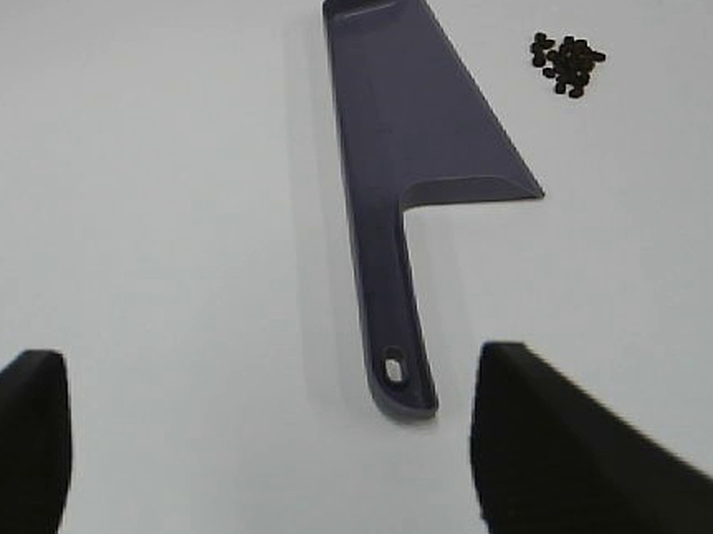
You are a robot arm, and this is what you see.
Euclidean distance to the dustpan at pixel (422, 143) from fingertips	13in.
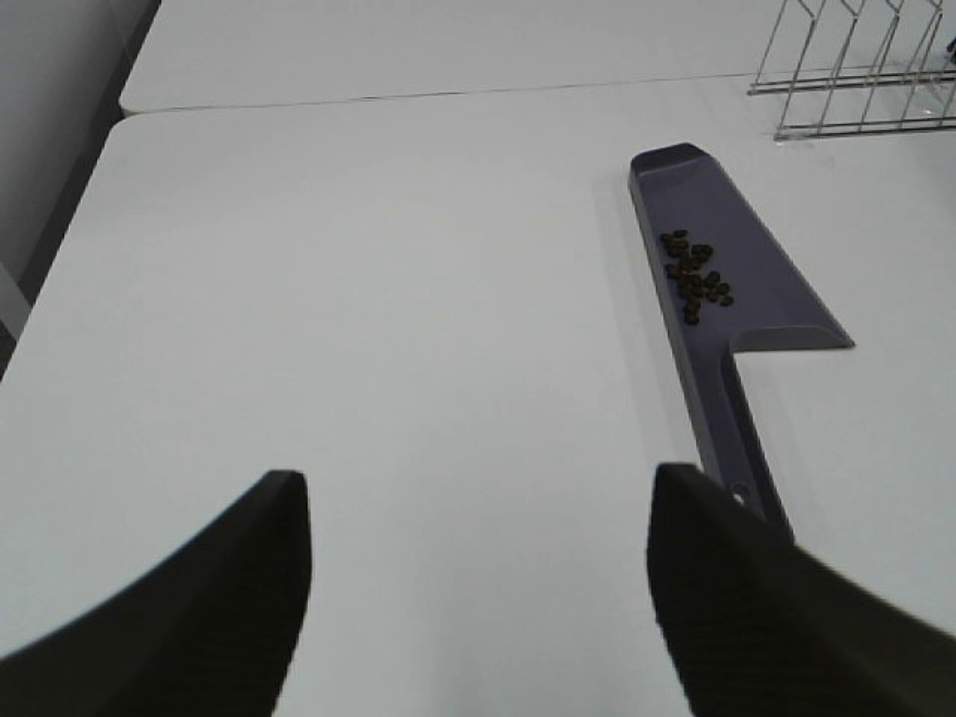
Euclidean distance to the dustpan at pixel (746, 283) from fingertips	14in.
